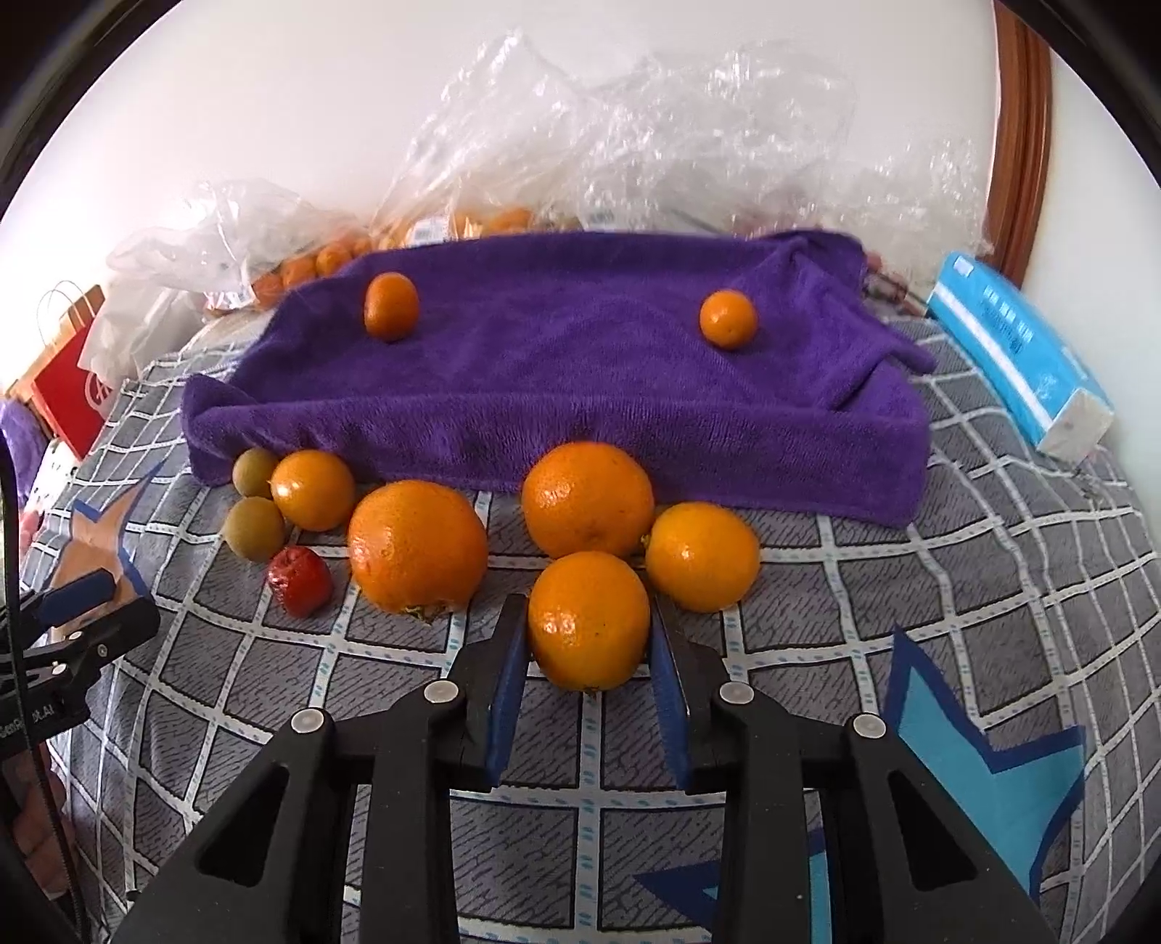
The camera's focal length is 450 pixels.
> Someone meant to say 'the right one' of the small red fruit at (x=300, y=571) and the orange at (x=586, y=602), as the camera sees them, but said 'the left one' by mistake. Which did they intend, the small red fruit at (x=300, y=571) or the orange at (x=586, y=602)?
The orange.
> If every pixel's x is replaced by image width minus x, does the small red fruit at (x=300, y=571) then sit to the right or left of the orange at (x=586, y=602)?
Right.
